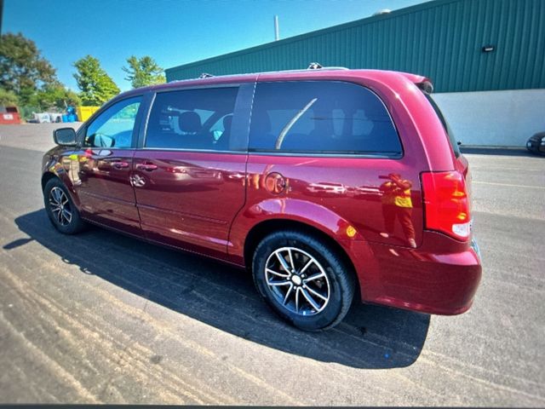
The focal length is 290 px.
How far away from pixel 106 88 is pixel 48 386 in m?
69.5

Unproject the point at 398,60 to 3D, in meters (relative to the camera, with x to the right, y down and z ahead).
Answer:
(6.14, -7.05, 14.20)

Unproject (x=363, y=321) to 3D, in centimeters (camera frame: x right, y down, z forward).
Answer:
(72, 93, 231)

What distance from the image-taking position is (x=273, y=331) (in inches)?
87.6

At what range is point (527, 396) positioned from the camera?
1.62m

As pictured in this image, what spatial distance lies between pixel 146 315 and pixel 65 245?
6.73 feet

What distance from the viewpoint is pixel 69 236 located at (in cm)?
393

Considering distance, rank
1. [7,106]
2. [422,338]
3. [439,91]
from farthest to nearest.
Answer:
[7,106] > [439,91] > [422,338]

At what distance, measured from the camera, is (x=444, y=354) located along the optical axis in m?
1.96

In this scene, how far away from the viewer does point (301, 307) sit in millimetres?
2271

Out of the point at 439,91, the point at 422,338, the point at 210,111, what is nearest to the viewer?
the point at 422,338

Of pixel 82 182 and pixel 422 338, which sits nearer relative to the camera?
pixel 422 338

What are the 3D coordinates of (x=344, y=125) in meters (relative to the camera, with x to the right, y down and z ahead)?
(0.48, -0.53, 1.95)

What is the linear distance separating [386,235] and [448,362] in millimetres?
953

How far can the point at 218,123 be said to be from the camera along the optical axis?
2.47 meters

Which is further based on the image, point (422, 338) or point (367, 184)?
point (422, 338)

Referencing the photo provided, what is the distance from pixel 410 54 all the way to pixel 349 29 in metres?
3.36

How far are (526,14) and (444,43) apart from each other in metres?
2.80

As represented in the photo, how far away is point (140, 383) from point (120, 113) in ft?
9.07

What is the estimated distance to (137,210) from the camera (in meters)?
2.97

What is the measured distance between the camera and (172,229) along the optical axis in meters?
2.77

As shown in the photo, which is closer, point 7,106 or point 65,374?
point 65,374

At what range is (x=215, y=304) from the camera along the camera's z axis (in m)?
2.53
